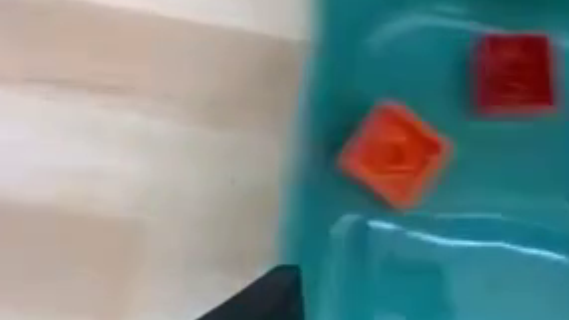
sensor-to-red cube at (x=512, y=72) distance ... 10.3 inches
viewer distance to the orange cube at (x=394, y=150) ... 10.4 inches
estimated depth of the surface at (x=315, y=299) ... 10.6 inches
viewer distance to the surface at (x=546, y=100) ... 10.2 inches
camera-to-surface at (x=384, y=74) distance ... 11.0 inches
